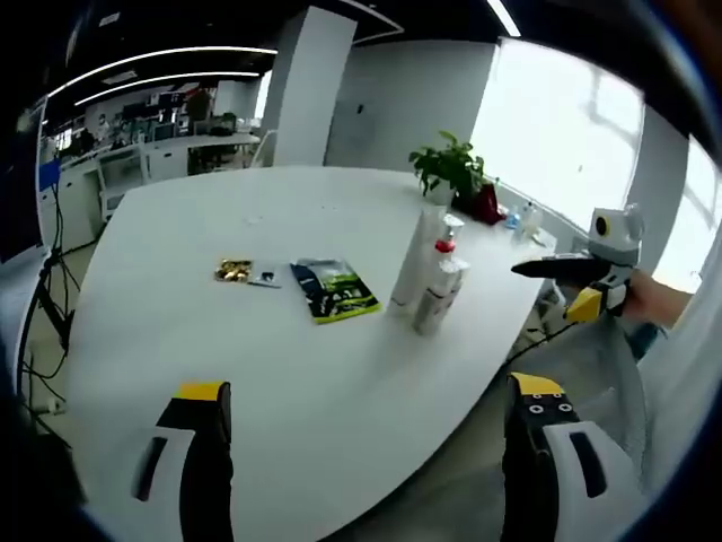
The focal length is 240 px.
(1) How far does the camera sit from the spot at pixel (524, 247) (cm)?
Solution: 91.5 centimeters
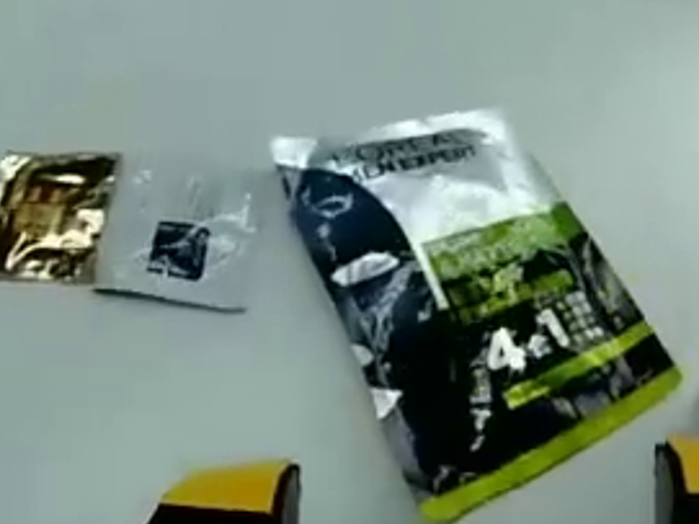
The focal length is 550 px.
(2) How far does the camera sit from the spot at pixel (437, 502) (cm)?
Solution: 16.4 centimeters
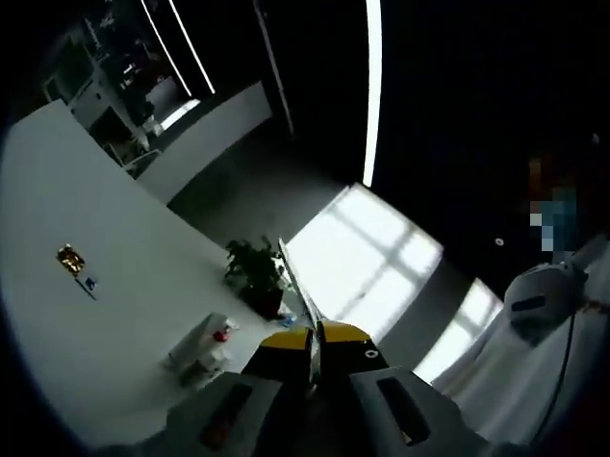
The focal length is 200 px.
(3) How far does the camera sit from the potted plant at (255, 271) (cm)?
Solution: 109.4 centimeters
